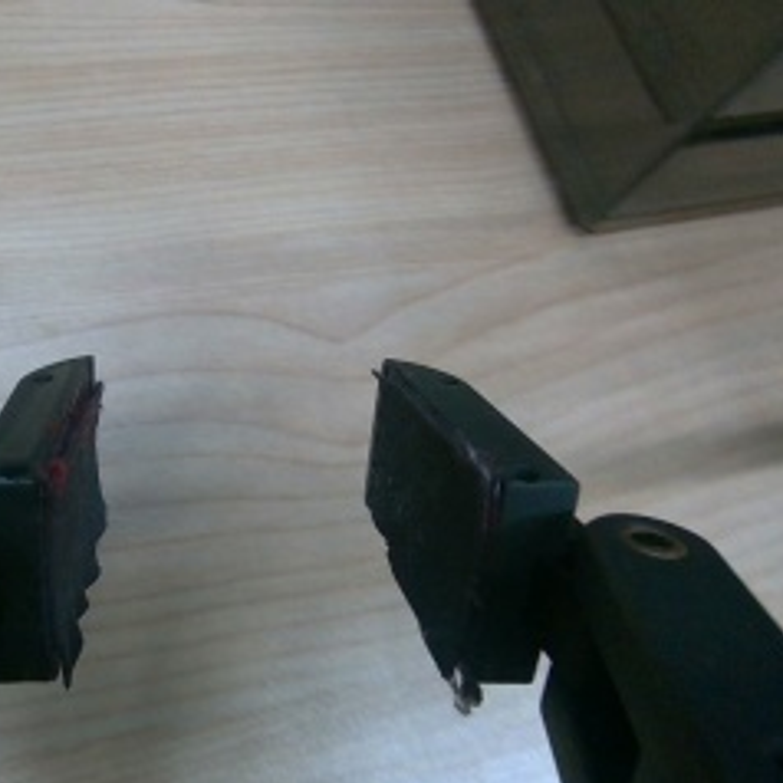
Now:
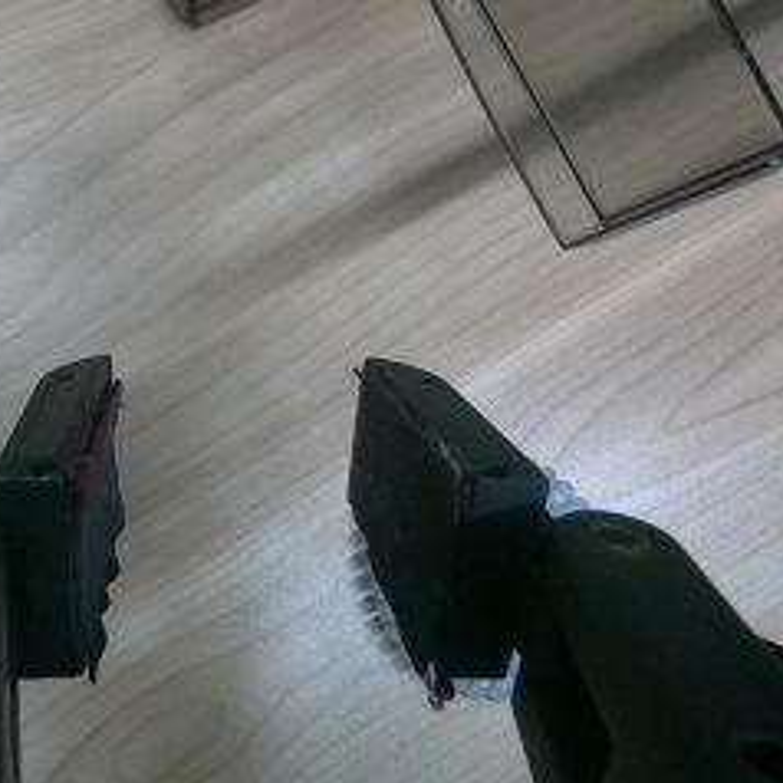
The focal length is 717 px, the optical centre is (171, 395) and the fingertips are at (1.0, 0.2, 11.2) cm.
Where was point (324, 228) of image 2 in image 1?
[680, 448]
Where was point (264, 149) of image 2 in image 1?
[631, 359]
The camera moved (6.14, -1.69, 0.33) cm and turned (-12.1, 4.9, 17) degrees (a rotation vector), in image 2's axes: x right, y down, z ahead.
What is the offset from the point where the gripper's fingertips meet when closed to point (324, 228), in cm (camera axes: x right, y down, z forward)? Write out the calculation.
Match in image 1: (680, 448)
Lens distortion: small
With the camera's turn undone = (680, 448) rotated by (12.1, -4.9, -17) degrees = (577, 160)
Disparity in x = 577 − 324 = 253 px
Pixels from centre = 577 − 171 = 406 px
Depth = (focal length × move right − pixels from centre × move ahead) / disparity = (717 × 6.14 − 406 × 0.33) / 253 = (4402.38 − 133.98) / 253 = 4268.4 / 253 = 16.9 cm
Right of the camera = (x − centre x) × depth / focal length = (324 − 171) × 16.9 / 717 = 3.6 cm
Down from the camera = (y − centre y) × depth / focal length = (228 − 395) × 16.9 / 717 = -3.9 cm
Offset = (right, down, depth) − fingertips = (3.6, -3.9, 16.9) − (1.0, 0.2, 11.2) = (2.6, -4.1, 5.7) cm
Between the fingers? no
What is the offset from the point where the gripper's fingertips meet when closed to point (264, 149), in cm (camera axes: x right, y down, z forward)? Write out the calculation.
Match in image 1: (631, 359)
Lens distortion: small
With the camera's turn undone = (631, 359) rotated by (12.1, -4.9, -17) degrees = (518, 84)
Disparity in x = 518 − 264 = 254 px
Pixels from centre = 518 − 171 = 347 px
Depth = (focal length × move right − pixels from centre × move ahead) / disparity = (717 × 6.14 − 347 × 0.33) / 254 = (4402.38 − 114.51) / 254 = 4287.87 / 254 = 16.9 cm
Right of the camera = (x − centre x) × depth / focal length = (264 − 171) × 16.9 / 717 = 2.2 cm
Down from the camera = (y − centre y) × depth / focal length = (149 − 395) × 16.9 / 717 = -5.8 cm
Offset = (right, down, depth) − fingertips = (2.2, -5.8, 16.9) − (1.0, 0.2, 11.2) = (1.2, -6.0, 5.7) cm
Between the fingers? no
